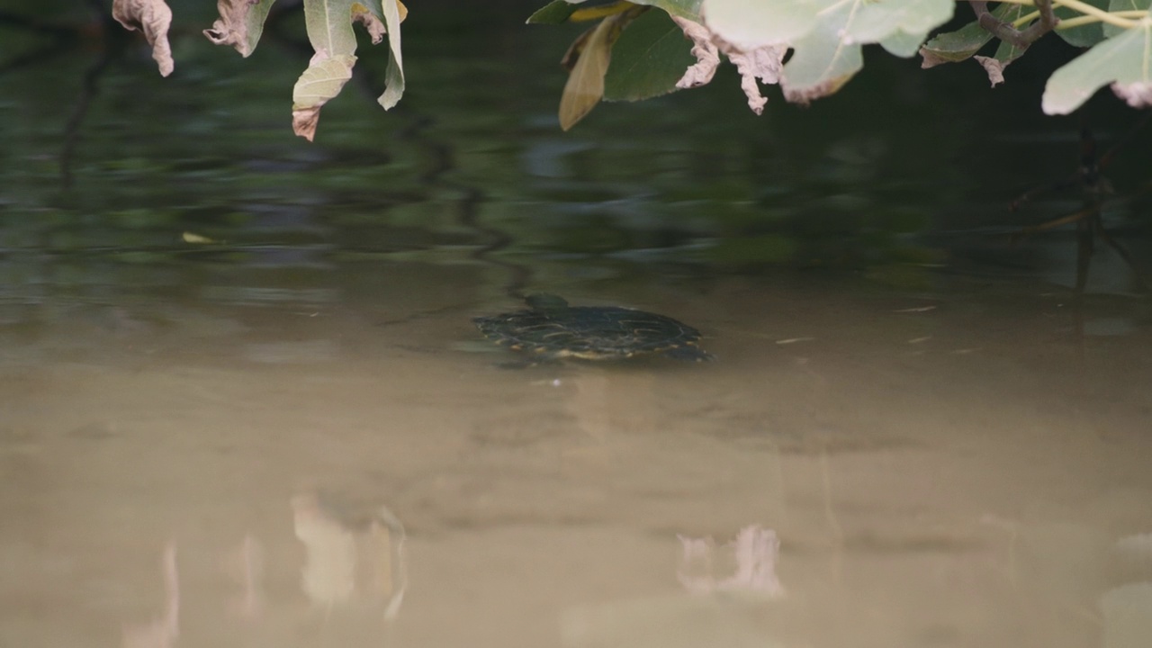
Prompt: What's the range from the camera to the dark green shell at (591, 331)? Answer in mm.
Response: ~1350 mm.

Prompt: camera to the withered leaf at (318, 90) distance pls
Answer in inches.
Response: ~41 in.

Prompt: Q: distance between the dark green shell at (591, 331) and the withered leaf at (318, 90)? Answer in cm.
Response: ~38 cm.

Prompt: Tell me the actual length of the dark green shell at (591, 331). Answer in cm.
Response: ~17 cm.

